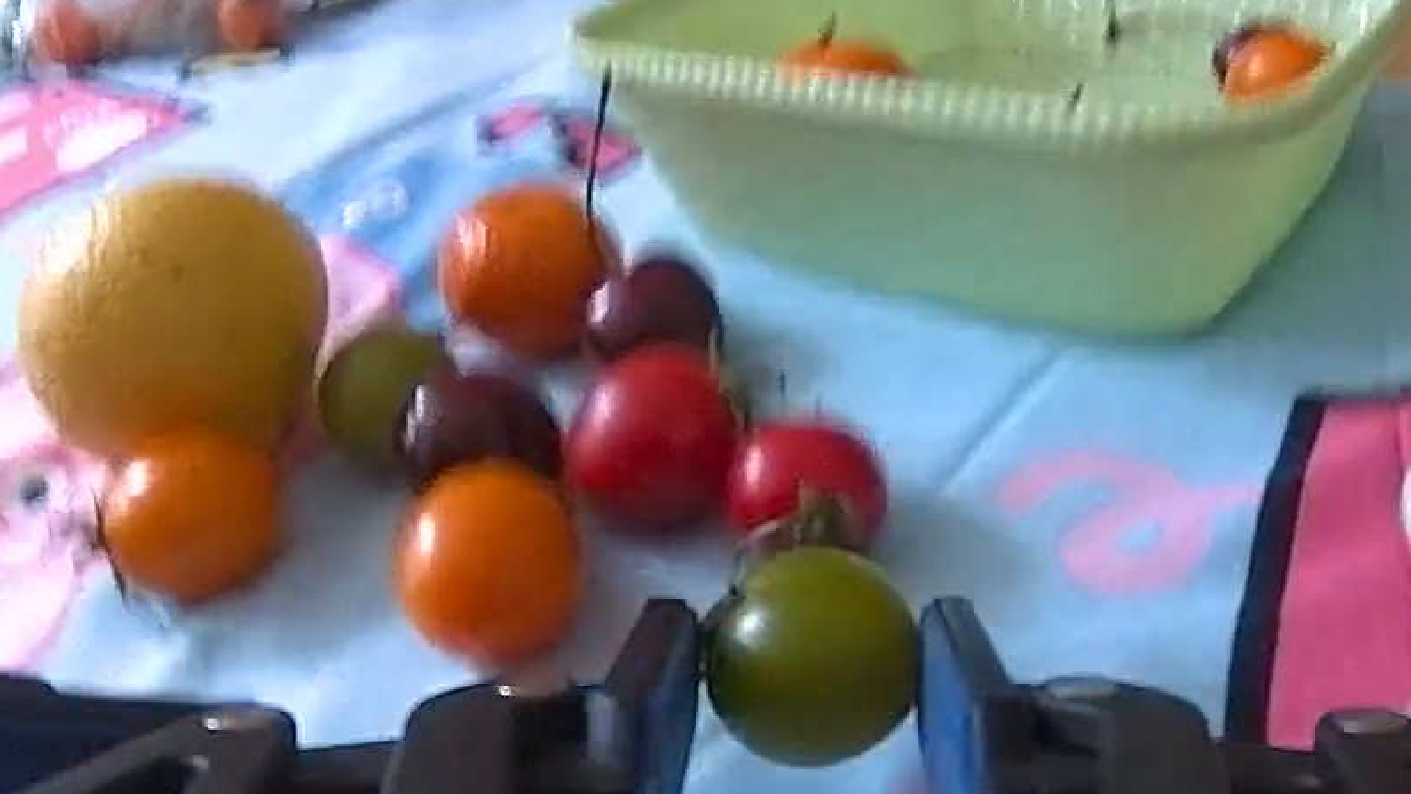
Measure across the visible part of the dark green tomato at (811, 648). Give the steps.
True size ≈ 2.4 cm
Edge pixels: (811, 547), (811, 768)
Size in the image = 768 - 547 = 221 px
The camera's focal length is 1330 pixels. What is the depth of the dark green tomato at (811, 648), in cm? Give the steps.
Depth = focal length × true size / size in the image = 1330 × 2.4 / 221 = 14.4 cm
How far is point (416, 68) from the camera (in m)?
0.465
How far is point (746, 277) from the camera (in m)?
0.292
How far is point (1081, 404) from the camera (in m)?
0.235
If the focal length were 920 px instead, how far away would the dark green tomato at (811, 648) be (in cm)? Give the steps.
Depth = focal length × true size / size in the image = 920 × 2.4 / 221 = 10.0 cm
